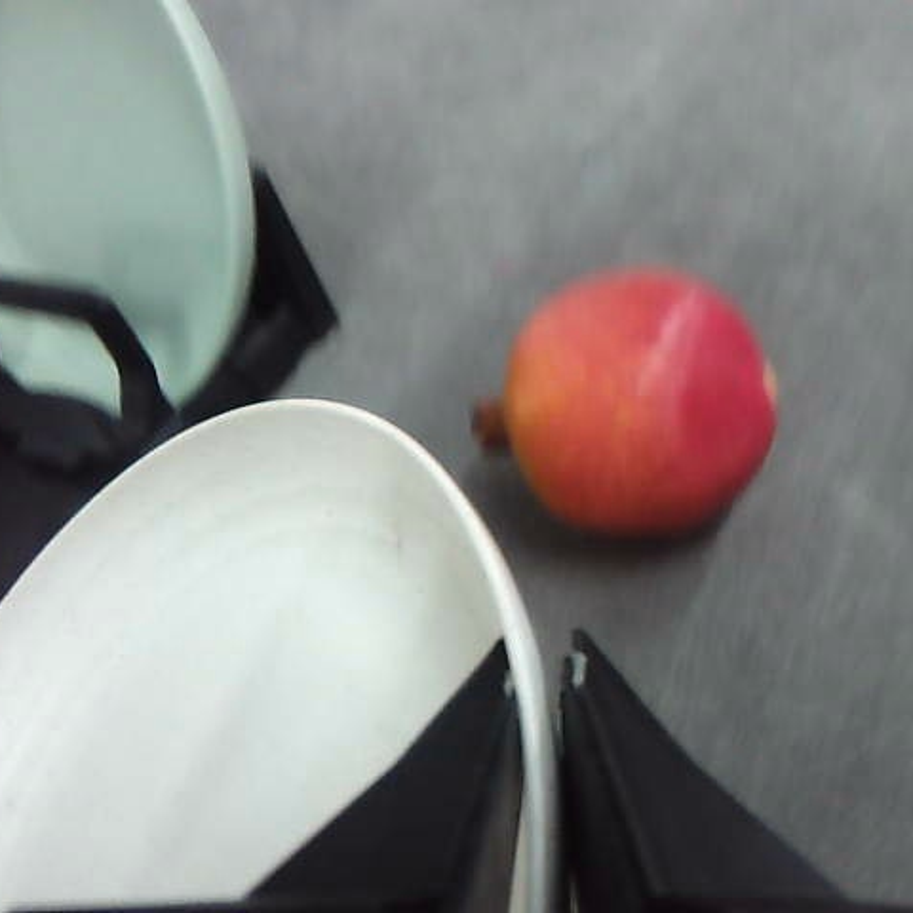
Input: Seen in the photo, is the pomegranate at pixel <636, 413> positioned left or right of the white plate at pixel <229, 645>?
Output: right
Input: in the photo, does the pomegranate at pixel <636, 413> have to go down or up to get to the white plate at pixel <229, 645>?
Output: down
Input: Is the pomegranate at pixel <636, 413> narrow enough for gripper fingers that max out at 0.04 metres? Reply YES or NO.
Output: NO
